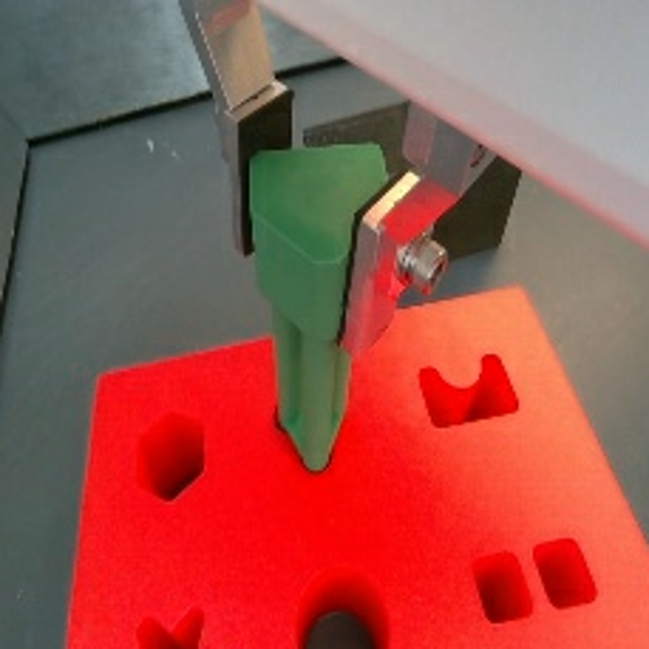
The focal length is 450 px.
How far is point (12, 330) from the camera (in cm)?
33.0
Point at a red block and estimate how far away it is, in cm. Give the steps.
Position in the image: (497, 565)
Edge pixels: (83, 507), (627, 507)
Size in pixels = 627 - 83 = 544 px
Physical size ≈ 23.3 cm
Depth = focal length · physical size / size in pixels = 450 · 23.3 / 544 = 19.3 cm
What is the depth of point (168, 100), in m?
0.447
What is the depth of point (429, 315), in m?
0.234
